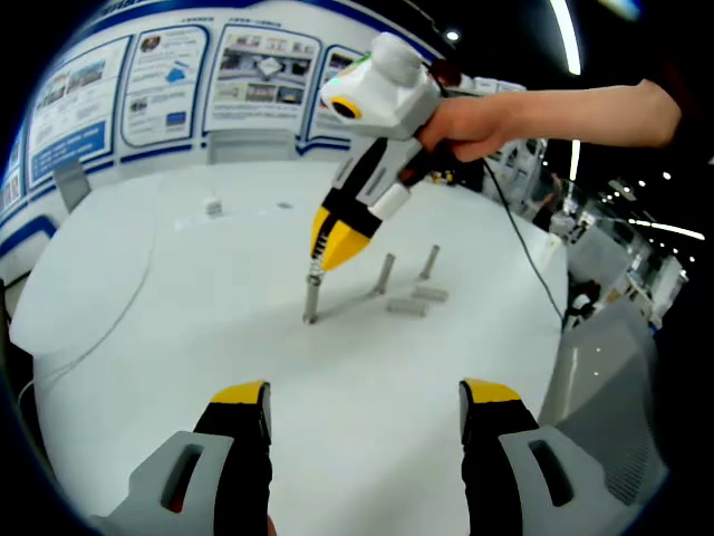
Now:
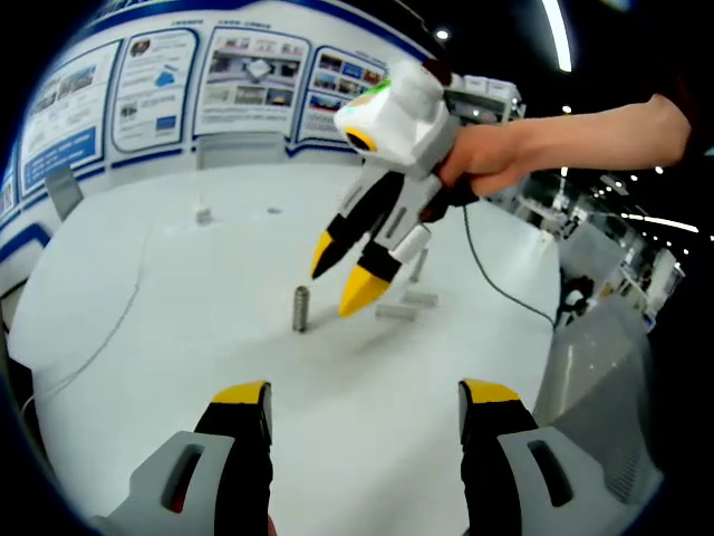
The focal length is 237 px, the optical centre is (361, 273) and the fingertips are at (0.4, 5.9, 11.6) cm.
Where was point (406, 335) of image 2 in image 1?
[414, 330]
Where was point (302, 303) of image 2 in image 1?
[313, 292]
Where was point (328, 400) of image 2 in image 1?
[334, 392]
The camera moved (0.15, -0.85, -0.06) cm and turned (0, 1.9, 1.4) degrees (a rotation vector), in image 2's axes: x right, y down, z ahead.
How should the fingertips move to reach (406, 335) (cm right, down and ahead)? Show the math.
Match in image 1: (414, 330)
Lens distortion: small
Without the rotation = (414, 330) rotated by (0, -1.9, -1.4) degrees = (407, 328)
Parallax in y = 328 - 335 = -7 px, too small to triangulate
Depth by eye ~ 27.9 cm
Right of the camera ~ 5.4 cm
Down from the camera ~ 7.6 cm
From the fingertips = (right, down, depth) - fingertips = (5.4, 7.6, 27.9) - (0.4, 5.9, 11.6) = (5.0, 1.7, 16.3) cm
Would the fingertips close on that exact spot? no
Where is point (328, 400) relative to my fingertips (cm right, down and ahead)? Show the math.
Match in image 1: (334, 392)
Lens distortion: too large to triangulate
Depth by eye ~ 19.1 cm
Right of the camera ~ -3.0 cm
Down from the camera ~ 11.5 cm
From the fingertips = (right, down, depth) - fingertips = (-3.0, 11.5, 19.1) - (0.4, 5.9, 11.6) = (-3.4, 5.6, 7.5) cm
Would the fingertips close on that exact spot? no
